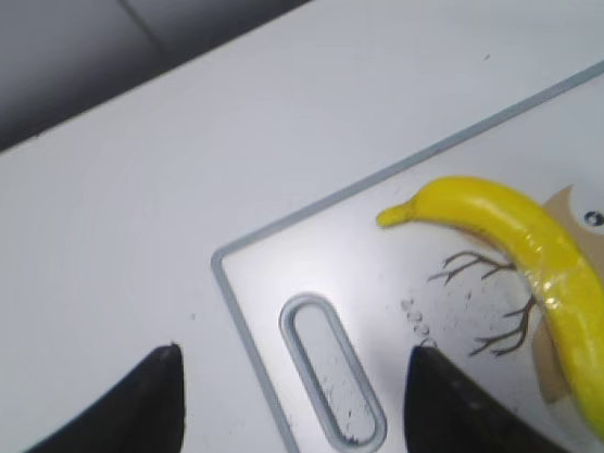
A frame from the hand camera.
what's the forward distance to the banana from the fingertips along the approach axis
~20.4 centimetres.
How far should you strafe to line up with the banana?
Right: 11.4 centimetres.
